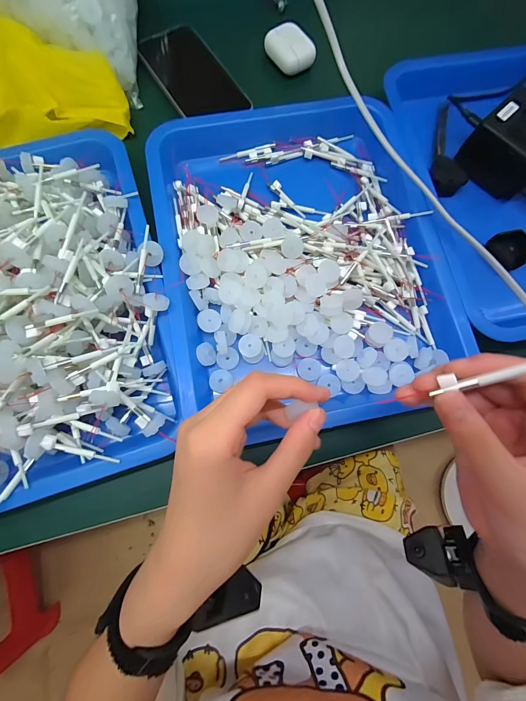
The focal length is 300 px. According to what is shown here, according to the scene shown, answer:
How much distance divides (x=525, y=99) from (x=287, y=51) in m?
0.257

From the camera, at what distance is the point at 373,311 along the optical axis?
29.9 centimetres

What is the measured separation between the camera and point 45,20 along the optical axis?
296mm

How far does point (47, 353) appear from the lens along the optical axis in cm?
22.8

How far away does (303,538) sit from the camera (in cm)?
40.9

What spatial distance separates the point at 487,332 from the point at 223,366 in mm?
240

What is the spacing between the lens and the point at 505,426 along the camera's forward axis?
174 millimetres

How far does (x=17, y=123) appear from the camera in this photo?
30.4 cm

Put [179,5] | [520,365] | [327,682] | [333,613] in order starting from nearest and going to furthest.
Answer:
1. [520,365]
2. [327,682]
3. [333,613]
4. [179,5]

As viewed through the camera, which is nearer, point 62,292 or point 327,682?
point 62,292

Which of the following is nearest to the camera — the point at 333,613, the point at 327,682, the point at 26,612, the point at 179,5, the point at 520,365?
the point at 520,365

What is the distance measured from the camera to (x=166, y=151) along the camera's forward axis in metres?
0.305

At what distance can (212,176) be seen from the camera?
0.325m

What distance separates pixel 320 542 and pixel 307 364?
0.922 feet

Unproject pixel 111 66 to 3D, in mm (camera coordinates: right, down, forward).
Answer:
(-163, -306, 324)

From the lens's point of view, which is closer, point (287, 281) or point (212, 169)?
point (287, 281)

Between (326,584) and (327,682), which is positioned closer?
(327,682)

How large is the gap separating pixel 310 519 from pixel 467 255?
0.394 m

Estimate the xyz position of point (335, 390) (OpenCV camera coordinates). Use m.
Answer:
(0.066, 0.037, 0.277)

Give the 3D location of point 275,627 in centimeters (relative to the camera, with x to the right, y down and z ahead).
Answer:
(1.4, 31.2, 33.9)

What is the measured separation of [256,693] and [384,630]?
0.549 feet

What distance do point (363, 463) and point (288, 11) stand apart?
2.142 ft

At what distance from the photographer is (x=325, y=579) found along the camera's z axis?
1.216 feet
